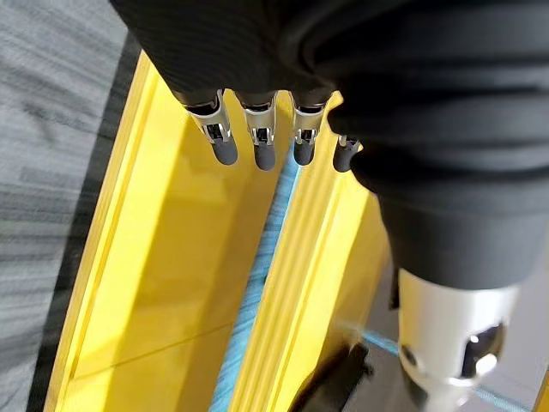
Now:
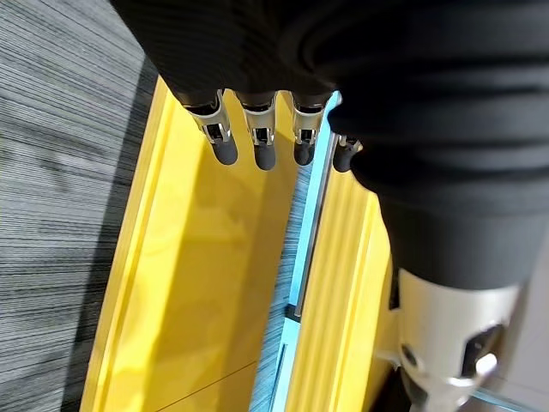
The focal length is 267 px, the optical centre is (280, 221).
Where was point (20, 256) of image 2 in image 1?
[1, 201]
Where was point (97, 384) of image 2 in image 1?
[75, 330]
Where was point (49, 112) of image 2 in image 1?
[34, 52]
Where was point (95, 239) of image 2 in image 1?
[78, 191]
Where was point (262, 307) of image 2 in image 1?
[242, 274]
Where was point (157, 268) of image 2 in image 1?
[139, 225]
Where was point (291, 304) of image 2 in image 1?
hidden
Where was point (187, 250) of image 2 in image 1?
[170, 211]
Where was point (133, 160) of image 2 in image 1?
[118, 113]
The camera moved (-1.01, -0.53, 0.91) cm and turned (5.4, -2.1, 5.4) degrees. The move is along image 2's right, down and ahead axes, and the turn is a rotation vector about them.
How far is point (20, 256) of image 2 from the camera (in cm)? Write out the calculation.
Same point in image 1: (1, 201)
Lens distortion: small
Without the rotation = (1, 201) rotated by (-5.4, 2.1, -5.4) degrees = (21, 251)
Parallax in y = 251 - 256 = -5 px, too small to triangulate
Depth by eye ~ 36.6 cm
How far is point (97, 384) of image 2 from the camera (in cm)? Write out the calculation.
Same point in image 1: (75, 330)
Lens distortion: small
Without the rotation = (75, 330) rotated by (-5.4, 2.1, -5.4) degrees = (93, 376)
Parallax in y = 376 - 384 = -8 px, too small to triangulate
Depth by eye ~ 33.3 cm
